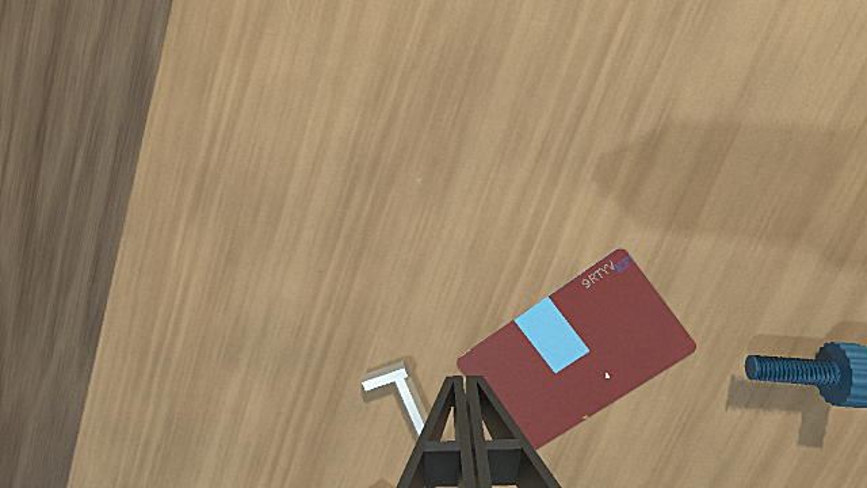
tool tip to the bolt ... 16.2 cm
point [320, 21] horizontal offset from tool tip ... left by 4.7 cm
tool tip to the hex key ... 11.6 cm
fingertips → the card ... 11.8 cm
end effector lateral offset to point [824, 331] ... right by 15.1 cm
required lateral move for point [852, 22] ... right
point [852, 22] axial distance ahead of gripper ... 11.7 cm
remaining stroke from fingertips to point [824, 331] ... 6.8 cm
